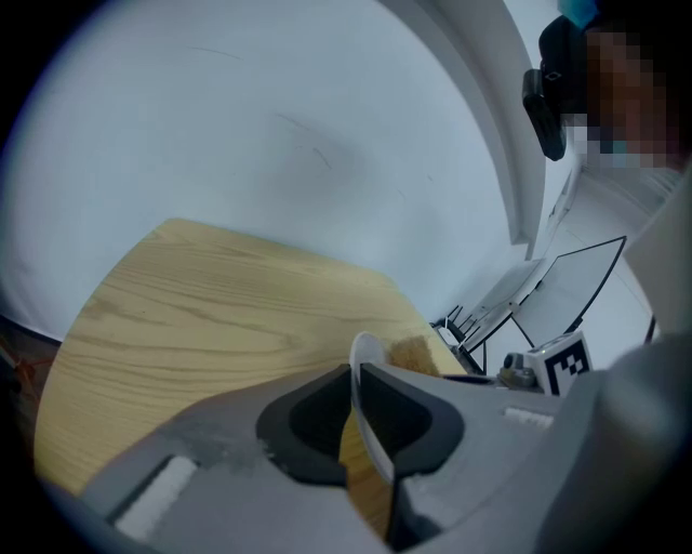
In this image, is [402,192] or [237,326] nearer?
[237,326]

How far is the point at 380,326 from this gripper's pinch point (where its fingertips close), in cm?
18.0

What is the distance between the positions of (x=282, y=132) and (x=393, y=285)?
0.454 m

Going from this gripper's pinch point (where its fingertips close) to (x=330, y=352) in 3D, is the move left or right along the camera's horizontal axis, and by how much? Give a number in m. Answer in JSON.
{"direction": "left", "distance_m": 0.031}

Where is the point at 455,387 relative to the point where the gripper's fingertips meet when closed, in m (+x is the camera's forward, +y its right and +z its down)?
(-0.052, 0.040, -0.005)

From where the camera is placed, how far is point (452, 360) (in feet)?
0.991

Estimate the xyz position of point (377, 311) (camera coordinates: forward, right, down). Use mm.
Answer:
(318, 57, 62)

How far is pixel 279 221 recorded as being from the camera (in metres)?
0.312

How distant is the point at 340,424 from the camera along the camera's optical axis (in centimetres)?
8.4

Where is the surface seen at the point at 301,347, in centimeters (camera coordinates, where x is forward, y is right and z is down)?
(17.6, -5.5, 7.8)

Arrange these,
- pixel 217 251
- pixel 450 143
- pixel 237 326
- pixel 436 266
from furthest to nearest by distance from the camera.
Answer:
pixel 436 266
pixel 450 143
pixel 217 251
pixel 237 326

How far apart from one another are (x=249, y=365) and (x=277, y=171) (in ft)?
1.008

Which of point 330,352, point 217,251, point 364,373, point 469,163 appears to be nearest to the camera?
point 364,373

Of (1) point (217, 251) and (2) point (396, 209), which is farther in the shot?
(2) point (396, 209)

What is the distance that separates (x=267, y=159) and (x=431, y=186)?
42.0 centimetres

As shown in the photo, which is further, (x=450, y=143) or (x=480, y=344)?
(x=480, y=344)

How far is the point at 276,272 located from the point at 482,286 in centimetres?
154.8

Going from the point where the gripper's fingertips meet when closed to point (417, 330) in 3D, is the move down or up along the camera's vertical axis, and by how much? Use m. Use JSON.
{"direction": "down", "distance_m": 0.057}

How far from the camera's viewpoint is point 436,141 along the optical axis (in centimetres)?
31.4

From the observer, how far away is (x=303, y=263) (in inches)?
12.65

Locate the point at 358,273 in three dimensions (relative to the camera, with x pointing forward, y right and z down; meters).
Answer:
(0.421, 0.024, -0.017)

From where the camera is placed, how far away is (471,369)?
4.385 ft

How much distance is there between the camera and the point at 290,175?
0.877ft

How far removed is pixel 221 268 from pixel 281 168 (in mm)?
205

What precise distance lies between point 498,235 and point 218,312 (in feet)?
4.135

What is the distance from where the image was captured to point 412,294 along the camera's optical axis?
0.732 m

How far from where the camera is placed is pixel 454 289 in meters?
0.934
